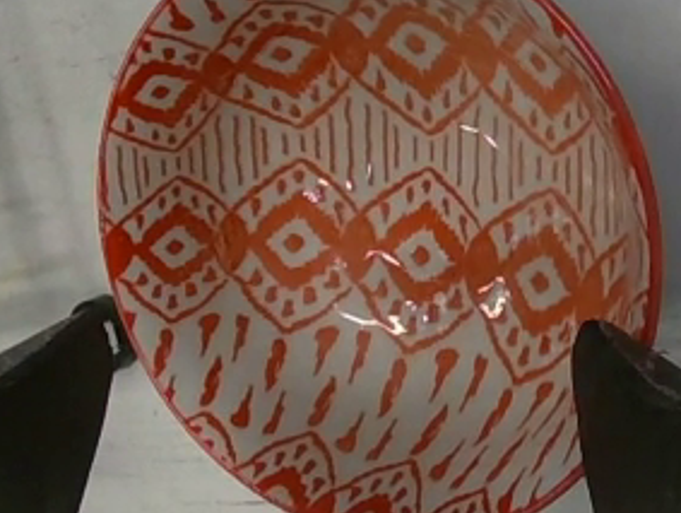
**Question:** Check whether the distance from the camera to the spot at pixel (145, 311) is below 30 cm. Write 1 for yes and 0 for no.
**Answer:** 1

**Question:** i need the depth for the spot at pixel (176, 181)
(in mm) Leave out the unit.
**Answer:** 209

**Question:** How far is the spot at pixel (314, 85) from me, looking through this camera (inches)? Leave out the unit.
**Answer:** 8.3

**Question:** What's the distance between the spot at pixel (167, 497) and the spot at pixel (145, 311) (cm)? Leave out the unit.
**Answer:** 11.0

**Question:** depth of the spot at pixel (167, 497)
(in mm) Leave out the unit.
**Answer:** 296

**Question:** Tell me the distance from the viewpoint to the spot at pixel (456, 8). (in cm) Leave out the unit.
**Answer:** 18.3

